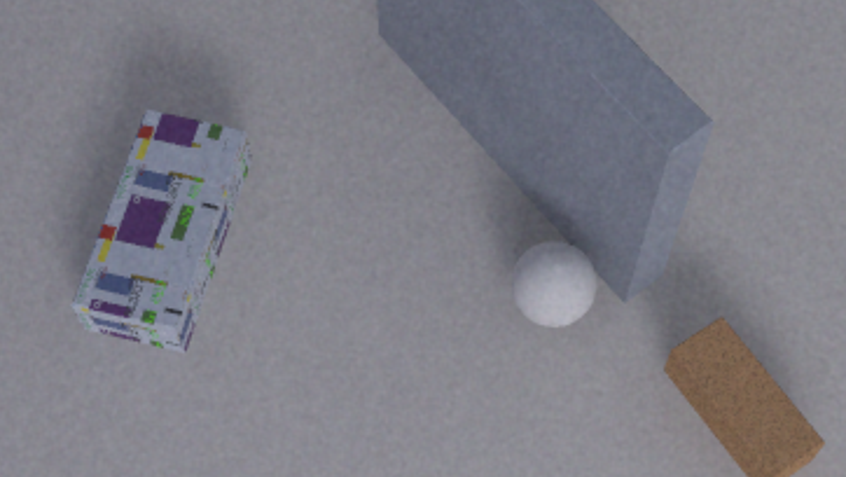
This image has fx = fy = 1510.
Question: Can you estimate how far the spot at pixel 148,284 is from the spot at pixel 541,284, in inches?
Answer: 7.1

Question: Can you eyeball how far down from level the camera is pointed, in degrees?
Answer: 65

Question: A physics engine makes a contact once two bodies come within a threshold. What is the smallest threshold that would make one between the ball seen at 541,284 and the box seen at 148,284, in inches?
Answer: 5.5

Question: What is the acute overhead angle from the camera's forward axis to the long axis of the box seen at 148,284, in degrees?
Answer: 15

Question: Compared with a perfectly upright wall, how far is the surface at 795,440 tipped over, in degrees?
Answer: 89

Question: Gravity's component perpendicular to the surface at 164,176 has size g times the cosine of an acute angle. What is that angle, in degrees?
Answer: 0

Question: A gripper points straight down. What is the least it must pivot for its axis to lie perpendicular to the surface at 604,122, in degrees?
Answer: 90

